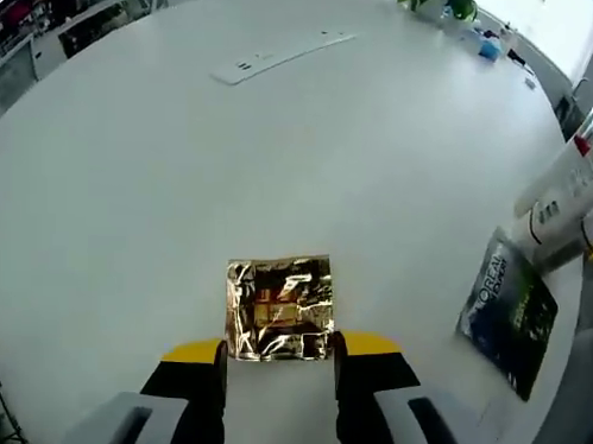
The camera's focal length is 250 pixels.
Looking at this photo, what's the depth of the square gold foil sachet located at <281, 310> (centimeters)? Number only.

13.0

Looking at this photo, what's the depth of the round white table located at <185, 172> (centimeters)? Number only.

19.8

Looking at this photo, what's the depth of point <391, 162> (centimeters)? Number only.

22.1

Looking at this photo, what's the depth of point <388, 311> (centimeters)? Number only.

16.0

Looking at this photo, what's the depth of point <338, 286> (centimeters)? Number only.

16.6

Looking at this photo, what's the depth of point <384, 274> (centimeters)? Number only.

17.2

